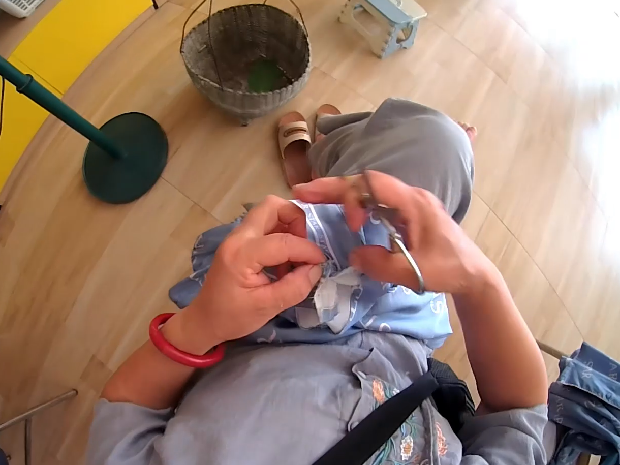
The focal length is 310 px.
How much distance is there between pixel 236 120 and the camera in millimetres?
880

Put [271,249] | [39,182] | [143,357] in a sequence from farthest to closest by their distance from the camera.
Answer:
[39,182]
[143,357]
[271,249]

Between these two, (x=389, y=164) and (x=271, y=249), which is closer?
(x=271, y=249)

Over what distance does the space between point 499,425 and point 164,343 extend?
336mm

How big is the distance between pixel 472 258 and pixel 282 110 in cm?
84.8

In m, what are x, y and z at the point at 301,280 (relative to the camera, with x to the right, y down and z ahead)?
(-0.006, 0.034, 0.218)

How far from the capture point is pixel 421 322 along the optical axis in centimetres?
36.6

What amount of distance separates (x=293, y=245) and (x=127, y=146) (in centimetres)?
82.8

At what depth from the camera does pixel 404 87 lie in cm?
95.7

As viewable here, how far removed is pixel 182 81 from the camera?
0.884 m

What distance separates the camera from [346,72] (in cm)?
96.0

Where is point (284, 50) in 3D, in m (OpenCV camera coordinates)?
(-0.062, -0.591, 0.877)

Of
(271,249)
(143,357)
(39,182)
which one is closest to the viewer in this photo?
(271,249)

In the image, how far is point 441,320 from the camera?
15.45 inches

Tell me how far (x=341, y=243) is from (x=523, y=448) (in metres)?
0.270

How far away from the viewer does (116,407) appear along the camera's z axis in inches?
9.35

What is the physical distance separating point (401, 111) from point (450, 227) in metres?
0.235

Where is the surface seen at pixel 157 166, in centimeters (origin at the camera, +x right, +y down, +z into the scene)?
(-45.3, -21.1, 84.5)

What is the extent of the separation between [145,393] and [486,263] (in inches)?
13.26

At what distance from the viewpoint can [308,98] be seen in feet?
3.039

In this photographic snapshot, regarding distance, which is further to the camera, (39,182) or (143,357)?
(39,182)

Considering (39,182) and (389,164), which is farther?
(39,182)

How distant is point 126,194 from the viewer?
0.816 m
